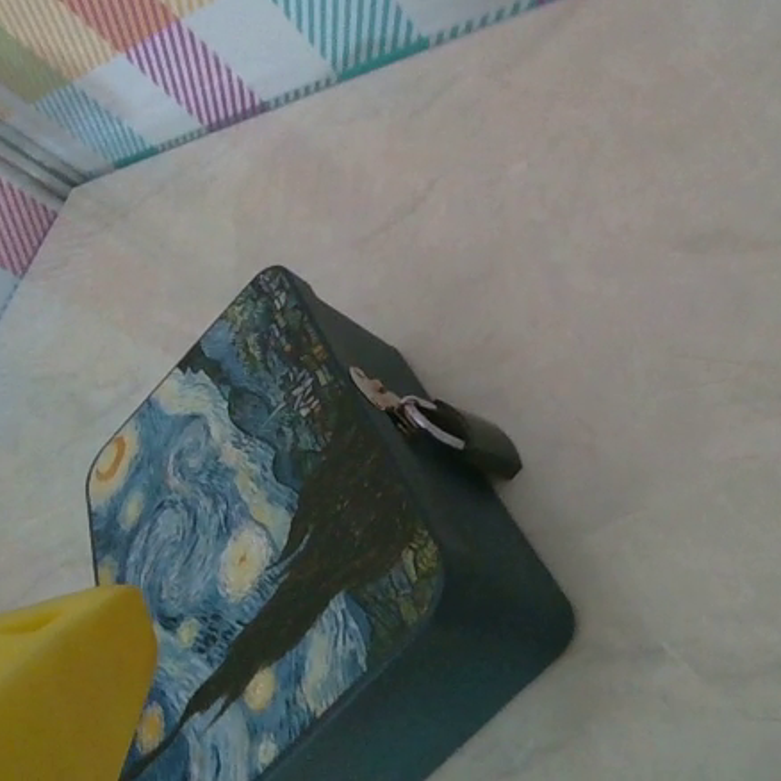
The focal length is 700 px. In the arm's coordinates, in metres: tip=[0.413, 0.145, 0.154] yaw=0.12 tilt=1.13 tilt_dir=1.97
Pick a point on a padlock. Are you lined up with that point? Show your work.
Padlock: pixel (489, 443)
Where the gripper would land if lowered straight down: (748, 725)
Error right in the picture ~ -0.070 m
Error up in the picture ~ 0.098 m
Picture right, in the arm's axes = (cos(yaw), sin(yaw)) = (cos(0.12), sin(0.12)) = (0.993, 0.120)
Picture up, in the arm's axes = (-sin(yaw), cos(yaw)) = (-0.120, 0.993)
Move = error right * picture right + error up * picture up = -0.070 * (0.993, 0.120) + 0.098 * (-0.120, 0.993) = (-0.081, 0.089) m
Target = tip + move = (0.413, 0.145) + (-0.081, 0.089) = (0.332, 0.234) m
Distance to move = sqrt((-0.081)**2 + 0.089**2) = 0.120 m
Lined up (within 0.02 m)? 0.120 >= 0.02, so no
